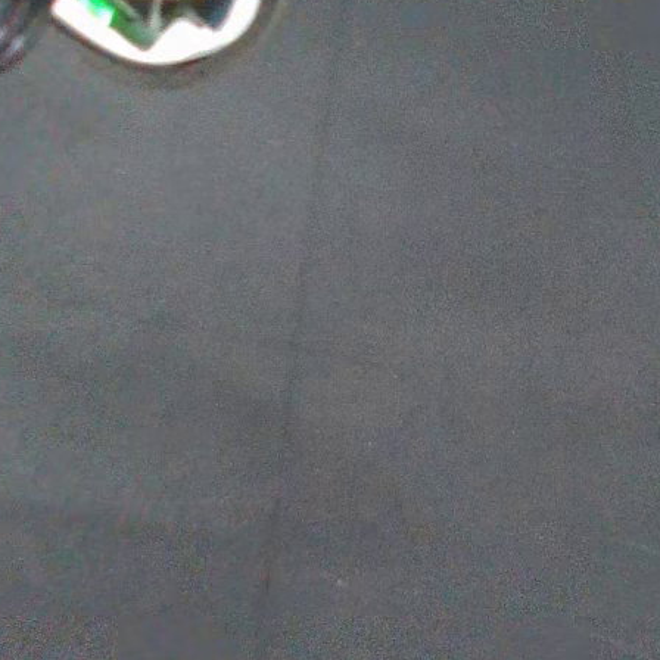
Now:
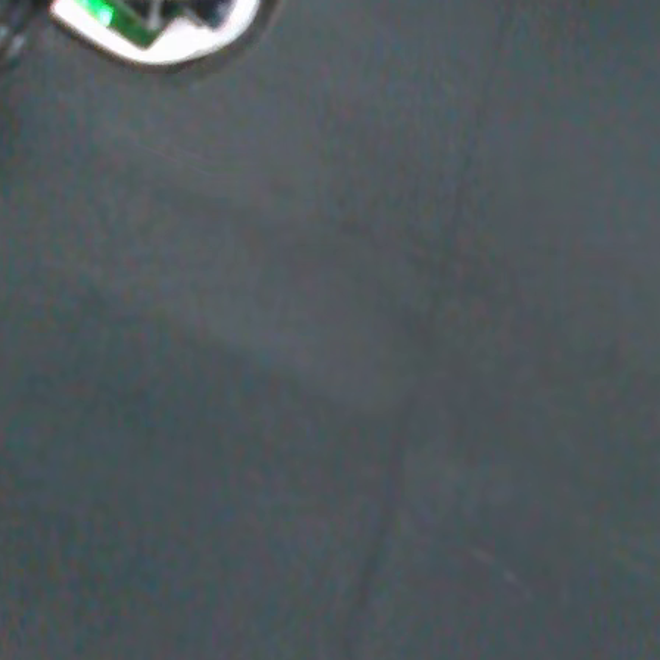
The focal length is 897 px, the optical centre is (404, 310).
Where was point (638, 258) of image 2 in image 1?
[544, 283]
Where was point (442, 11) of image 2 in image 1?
[253, 73]
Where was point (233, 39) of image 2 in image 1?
moved
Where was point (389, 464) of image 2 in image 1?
[247, 611]
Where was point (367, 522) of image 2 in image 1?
out of view
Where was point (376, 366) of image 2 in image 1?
[215, 492]
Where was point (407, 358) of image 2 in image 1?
[256, 473]
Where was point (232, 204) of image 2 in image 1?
[3, 347]
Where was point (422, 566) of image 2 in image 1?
out of view
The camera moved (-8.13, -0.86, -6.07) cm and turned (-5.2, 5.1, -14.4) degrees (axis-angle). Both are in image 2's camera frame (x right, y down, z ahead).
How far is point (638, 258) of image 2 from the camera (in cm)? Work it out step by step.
Match in image 1: (544, 283)
Lens distortion: small
Corrected for the turn = (544, 283) rotated by (5.2, -5.1, 14.4) degrees = (477, 228)
Shift in x = 477 - 638 = -161 px
Pixels from centre = 477 - 404 = 73 px
Depth = (focal length × move right - pixels from centre × move ahead) / shift = (897 × (-8.13) - 73 × (-6.07)) / (-161) = (-7292.61 - (-443.11)) / (-161) = -6849.5 / (-161) = 42.5 cm
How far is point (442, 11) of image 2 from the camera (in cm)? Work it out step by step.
Match in image 1: (253, 73)
Lens distortion: small
Corrected for the turn = (253, 73) rotated by (5.2, -5.1, 14.4) degrees = (242, -63)
Shift in x = 242 - 442 = -200 px
Pixels from centre = 242 - 404 = -162 px
Depth = (focal length × move right - pixels from centre × move ahead) / shift = (897 × (-8.13) - (-162) × (-6.07)) / (-200) = (-7292.61 - 983.34) / (-200) = -8275.95 / (-200) = 41.4 cm
